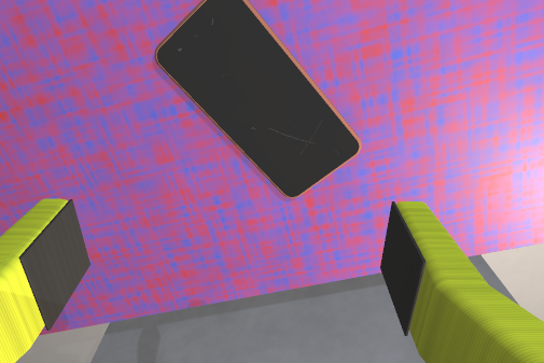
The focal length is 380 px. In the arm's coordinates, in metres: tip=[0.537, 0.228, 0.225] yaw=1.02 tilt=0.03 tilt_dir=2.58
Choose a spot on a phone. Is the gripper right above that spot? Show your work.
Phone: pixel (256, 92)
Where the gripper would land: (256, 85)
Error right in the image ~ 0.000 m
Error up in the image ~ -0.004 m
Image right, in the arm's axes = (cos(yaw), sin(yaw)) = (cos(1.02), sin(1.02)) = (0.523, 0.852)
Image up, in the arm's axes = (-sin(yaw), cos(yaw)) = (-0.852, 0.523)
Move = error right * image right + error up * image up = 0.000 * (0.523, 0.852) + (-0.004) * (-0.852, 0.523) = (0.003, -0.002) m
Target = tip + move = (0.537, 0.228) + (0.003, -0.002) = (0.540, 0.226) m
Distance to move = sqrt(0.003**2 + (-0.002)**2) = 0.004 m
Lined up (within 0.02 m)? 0.004 < 0.02, so yes
